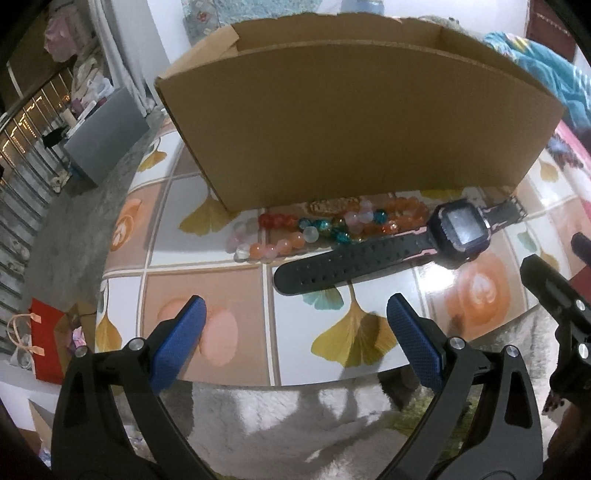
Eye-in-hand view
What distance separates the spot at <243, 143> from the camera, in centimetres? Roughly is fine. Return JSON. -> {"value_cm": 11}
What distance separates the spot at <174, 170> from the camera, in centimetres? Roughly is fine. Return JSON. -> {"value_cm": 21}
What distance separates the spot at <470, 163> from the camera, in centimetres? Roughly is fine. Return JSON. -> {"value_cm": 13}
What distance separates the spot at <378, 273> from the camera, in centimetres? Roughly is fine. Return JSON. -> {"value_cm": 14}
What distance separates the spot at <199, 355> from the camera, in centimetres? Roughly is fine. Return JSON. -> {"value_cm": 12}
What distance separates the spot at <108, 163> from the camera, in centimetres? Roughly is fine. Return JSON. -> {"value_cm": 103}
